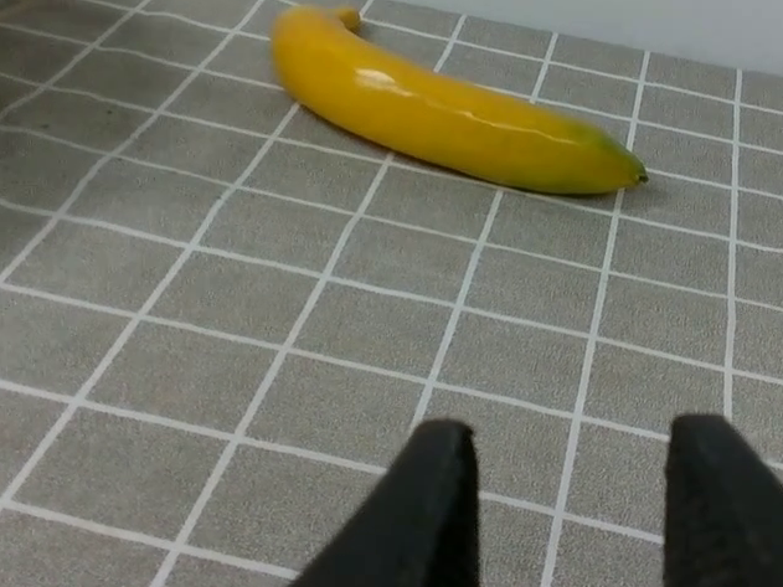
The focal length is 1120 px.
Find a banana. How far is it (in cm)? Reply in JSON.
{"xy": [444, 120], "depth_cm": 46.3}
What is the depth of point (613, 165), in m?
0.46
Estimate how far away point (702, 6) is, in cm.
59.3
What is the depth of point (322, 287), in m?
0.40
